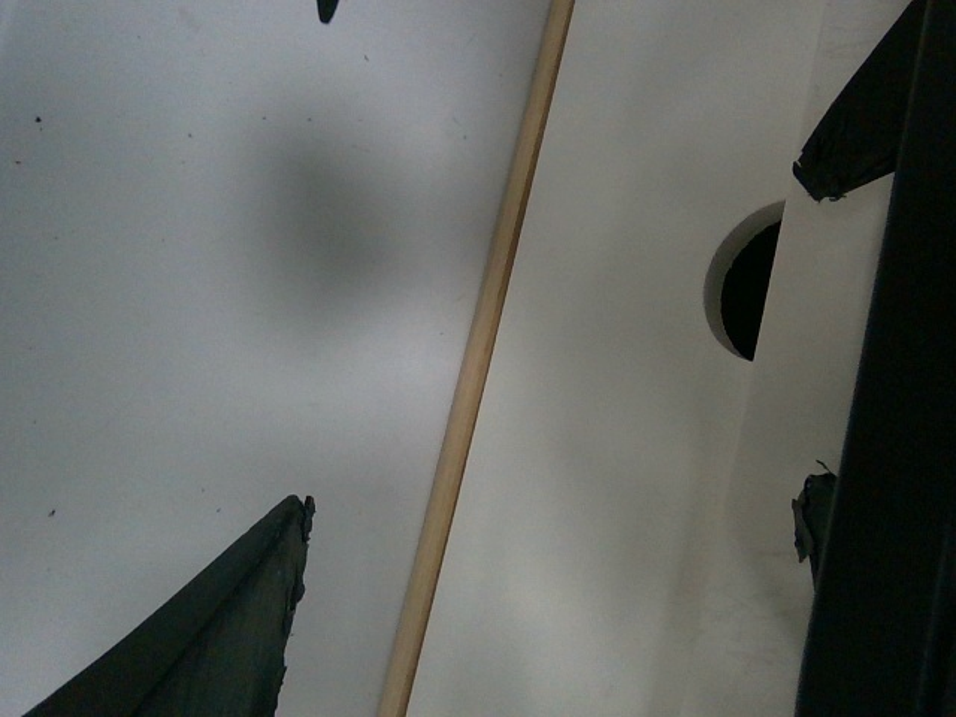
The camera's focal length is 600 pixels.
wrist view, fingers at the handle near (896, 375), up or down?
=> Up.
Whether the handle near (896, 375) is to the gripper's right. Yes or no?
=> yes
